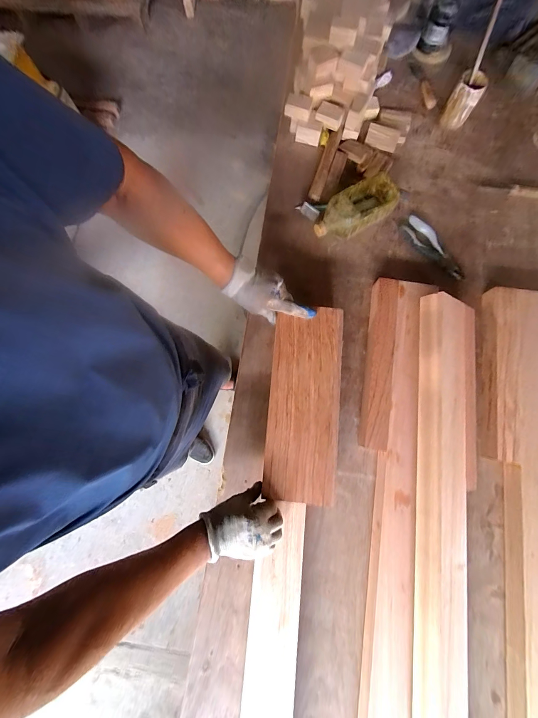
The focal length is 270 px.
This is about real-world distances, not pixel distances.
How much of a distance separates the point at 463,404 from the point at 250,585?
1.817 ft

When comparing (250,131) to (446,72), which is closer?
(446,72)

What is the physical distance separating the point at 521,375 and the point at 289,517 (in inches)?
22.33

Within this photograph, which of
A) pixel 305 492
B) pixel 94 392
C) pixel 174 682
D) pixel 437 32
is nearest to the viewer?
pixel 94 392

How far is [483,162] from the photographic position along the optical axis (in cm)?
72.5

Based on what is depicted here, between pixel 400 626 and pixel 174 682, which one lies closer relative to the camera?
pixel 400 626

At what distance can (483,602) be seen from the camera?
0.55 m

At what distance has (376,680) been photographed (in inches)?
20.08

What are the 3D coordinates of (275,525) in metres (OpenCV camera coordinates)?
(0.011, 0.283, 0.466)

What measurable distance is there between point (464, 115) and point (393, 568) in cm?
107.0

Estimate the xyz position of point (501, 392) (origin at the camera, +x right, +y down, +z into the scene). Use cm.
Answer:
(49.3, 7.1, 58.1)

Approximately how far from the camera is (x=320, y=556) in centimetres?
56.4

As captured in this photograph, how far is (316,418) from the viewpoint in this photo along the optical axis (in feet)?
1.72

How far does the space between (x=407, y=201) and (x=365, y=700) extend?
106.2 centimetres

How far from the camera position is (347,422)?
0.61m

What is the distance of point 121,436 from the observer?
277mm

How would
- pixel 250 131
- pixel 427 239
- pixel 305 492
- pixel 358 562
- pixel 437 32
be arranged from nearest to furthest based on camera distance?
pixel 305 492 < pixel 358 562 < pixel 427 239 < pixel 437 32 < pixel 250 131

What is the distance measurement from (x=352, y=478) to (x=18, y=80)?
71.8 cm

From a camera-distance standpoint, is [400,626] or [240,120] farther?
[240,120]

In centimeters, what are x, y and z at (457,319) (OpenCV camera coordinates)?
(38.2, -8.1, 55.6)

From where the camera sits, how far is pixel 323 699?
0.51 m

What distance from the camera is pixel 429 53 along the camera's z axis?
759 mm

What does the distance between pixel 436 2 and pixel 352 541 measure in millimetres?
1346
